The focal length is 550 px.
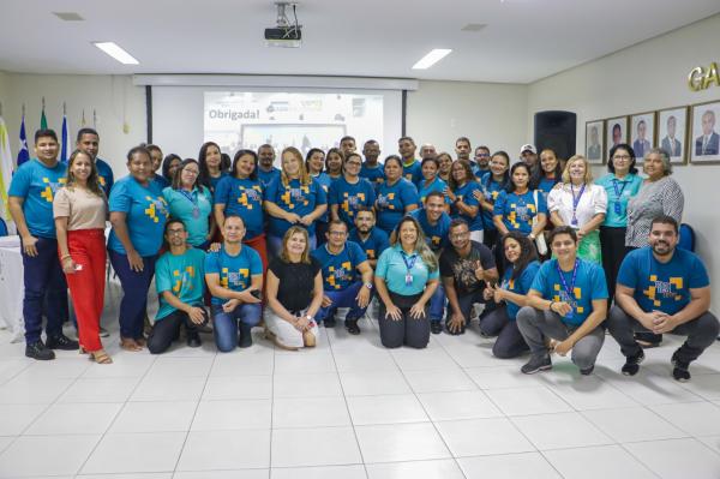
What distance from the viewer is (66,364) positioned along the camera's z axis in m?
3.71

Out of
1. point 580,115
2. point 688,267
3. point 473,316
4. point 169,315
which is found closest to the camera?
point 688,267

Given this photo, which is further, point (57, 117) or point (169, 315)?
point (57, 117)

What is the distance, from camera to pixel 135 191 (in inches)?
146

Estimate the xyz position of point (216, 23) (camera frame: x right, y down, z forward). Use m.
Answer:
(-1.37, -2.06, 5.28)

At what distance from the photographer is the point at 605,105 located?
6.70m

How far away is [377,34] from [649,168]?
298cm

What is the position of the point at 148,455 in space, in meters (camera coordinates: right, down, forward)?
(-0.95, 0.97, 2.48)

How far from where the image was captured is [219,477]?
230cm

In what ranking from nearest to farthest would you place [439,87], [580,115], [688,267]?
[688,267], [580,115], [439,87]

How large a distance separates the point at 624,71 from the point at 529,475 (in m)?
5.44

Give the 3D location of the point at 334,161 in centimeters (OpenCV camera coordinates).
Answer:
(-24, -72, 512)

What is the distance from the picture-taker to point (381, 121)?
8594 millimetres

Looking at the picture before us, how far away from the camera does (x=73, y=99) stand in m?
8.14

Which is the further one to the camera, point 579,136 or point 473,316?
point 579,136

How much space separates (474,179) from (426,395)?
2.52m

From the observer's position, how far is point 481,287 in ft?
15.1

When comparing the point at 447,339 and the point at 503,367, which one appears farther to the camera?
the point at 447,339

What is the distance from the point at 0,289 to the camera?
4488mm

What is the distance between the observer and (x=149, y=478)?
2.29 m

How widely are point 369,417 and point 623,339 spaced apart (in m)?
1.74

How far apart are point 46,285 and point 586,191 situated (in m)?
4.10

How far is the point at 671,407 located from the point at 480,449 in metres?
1.25
